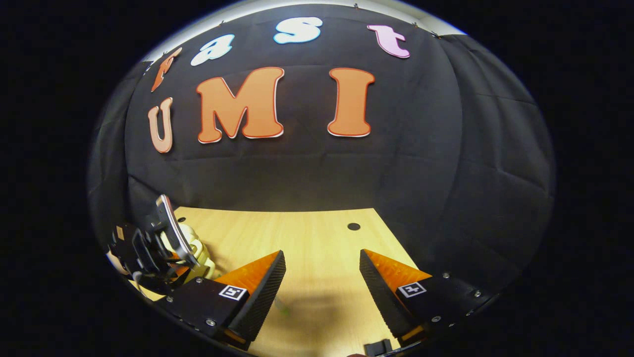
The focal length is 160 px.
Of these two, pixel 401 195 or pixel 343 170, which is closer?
pixel 343 170

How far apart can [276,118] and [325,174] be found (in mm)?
308

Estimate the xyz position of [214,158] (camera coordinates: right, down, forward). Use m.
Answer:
(-0.427, -0.118, 0.562)

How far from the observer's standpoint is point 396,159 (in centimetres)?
63.0

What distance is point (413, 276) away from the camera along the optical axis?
0.266 ft

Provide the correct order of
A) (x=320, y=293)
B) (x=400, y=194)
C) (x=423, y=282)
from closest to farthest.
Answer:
1. (x=423, y=282)
2. (x=320, y=293)
3. (x=400, y=194)

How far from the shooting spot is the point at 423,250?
2.177 feet

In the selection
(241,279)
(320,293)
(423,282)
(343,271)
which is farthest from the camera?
(343,271)

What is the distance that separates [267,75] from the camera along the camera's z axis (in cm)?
42.1

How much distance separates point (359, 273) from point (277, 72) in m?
0.775

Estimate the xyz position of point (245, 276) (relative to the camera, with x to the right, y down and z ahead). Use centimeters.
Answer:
(-5.5, 8.0, 9.4)

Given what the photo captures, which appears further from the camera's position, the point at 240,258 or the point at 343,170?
the point at 343,170

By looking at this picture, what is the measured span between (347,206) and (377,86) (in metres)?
0.604

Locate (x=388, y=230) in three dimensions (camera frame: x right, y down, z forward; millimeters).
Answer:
(281, 212, 569)

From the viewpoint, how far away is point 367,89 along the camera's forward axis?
0.479 metres

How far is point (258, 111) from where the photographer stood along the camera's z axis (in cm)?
48.7

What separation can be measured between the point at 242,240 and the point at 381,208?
0.650m

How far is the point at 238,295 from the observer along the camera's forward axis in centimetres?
6.3

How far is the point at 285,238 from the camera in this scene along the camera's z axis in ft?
1.804

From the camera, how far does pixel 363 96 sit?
1.619 ft

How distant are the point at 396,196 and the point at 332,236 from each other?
0.399 m

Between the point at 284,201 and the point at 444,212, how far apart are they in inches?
29.17

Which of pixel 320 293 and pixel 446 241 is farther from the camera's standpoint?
pixel 446 241
